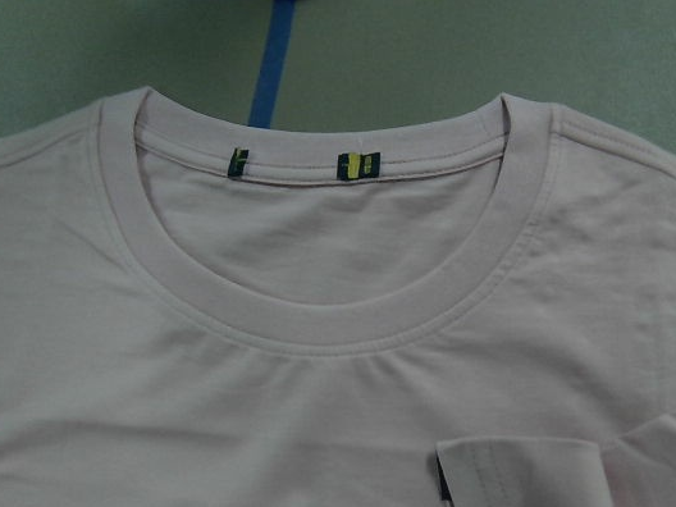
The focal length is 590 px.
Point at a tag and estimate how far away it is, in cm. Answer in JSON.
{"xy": [356, 165], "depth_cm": 24.2}
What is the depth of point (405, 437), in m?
0.21
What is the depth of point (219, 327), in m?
0.23
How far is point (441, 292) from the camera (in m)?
0.23
